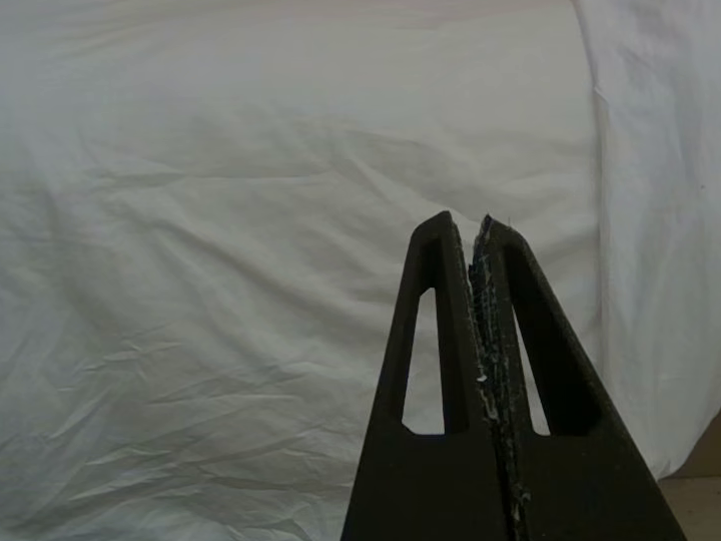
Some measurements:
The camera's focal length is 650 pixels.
What is the distance between the surface at [72, 94] and the surface at [48, 286], measured point to point? Reply in plain English. Estimated: 15.6 cm.
What depth does the camera see the surface at [234, 299] at? Reply in plain English. Its depth is about 53.9 cm.
What's the camera depth reading for the surface at [331, 304]? Reply in plain English. I'd say 53.8 cm.
